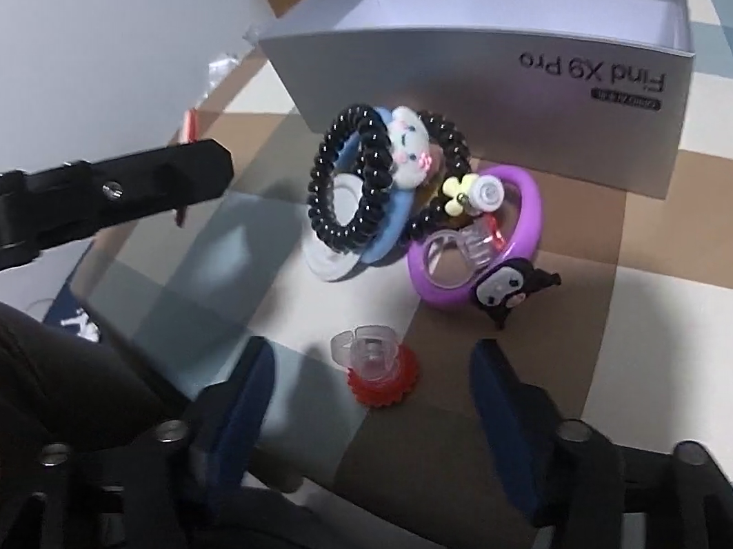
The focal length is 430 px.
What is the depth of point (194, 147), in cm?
11.5
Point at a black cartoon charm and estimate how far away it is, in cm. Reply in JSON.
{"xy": [514, 278], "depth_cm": 11.4}
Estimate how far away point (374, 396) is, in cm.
12.6
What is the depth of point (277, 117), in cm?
25.0
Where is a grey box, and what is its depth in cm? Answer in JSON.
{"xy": [556, 54], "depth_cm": 11.4}
